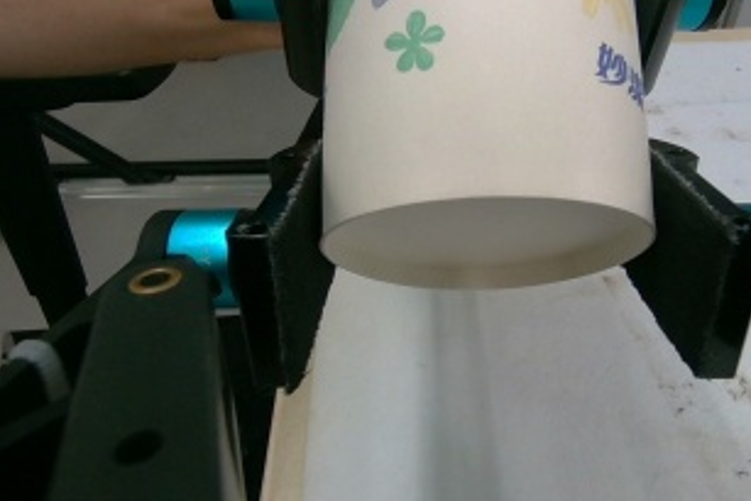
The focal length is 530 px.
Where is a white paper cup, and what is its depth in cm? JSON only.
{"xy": [488, 177], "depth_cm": 6.9}
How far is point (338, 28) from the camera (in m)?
0.085
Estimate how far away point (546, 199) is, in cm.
7.0
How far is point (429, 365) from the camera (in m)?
0.226
